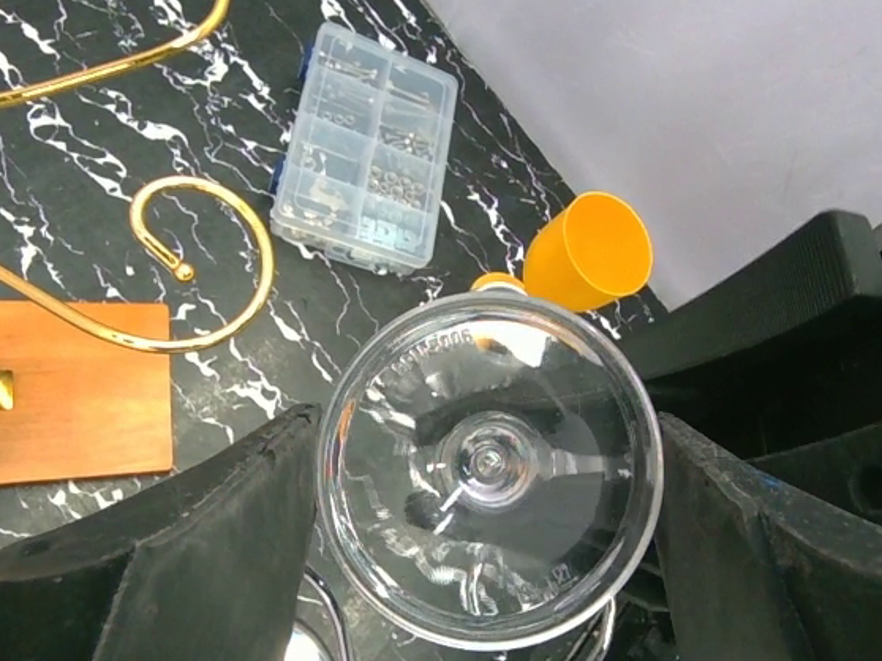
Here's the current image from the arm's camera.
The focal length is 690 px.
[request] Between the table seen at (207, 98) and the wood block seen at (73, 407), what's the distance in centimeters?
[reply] 28.0 cm
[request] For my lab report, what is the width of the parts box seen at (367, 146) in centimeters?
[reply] 13.6 cm
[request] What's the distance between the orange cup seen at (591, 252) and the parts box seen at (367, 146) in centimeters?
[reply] 21.5 cm
